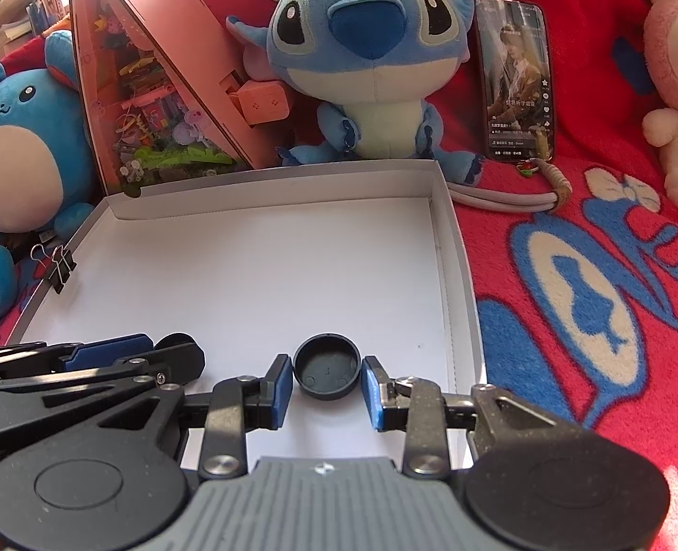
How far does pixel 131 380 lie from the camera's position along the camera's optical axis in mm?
100

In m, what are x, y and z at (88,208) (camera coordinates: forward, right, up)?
(0.300, -0.264, 0.072)

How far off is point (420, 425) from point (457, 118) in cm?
30.2

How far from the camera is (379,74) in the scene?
20.4 cm

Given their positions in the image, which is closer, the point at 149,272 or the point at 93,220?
the point at 149,272

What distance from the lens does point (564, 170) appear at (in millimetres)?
274

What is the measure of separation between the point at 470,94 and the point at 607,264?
0.19 meters

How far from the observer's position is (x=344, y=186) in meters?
0.26

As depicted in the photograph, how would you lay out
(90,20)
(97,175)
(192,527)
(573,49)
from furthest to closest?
(97,175)
(573,49)
(90,20)
(192,527)

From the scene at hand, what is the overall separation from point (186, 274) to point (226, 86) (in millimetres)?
159

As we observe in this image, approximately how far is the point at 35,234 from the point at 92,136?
162mm

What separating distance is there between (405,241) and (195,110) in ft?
0.61

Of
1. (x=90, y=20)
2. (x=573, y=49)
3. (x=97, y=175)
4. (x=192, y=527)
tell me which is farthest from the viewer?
(x=97, y=175)

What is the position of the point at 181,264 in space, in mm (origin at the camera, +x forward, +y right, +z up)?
(245, -117, 9)

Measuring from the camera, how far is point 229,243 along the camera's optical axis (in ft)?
0.83

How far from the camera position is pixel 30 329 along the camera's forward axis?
0.19 meters

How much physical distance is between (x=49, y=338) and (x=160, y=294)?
110 millimetres

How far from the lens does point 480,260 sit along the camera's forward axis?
0.21 meters

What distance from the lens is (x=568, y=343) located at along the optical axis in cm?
16.6

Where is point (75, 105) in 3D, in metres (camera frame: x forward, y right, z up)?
(0.243, -0.256, 0.169)

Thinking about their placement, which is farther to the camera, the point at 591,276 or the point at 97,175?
the point at 97,175

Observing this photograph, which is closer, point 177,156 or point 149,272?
point 149,272

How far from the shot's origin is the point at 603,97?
256 millimetres
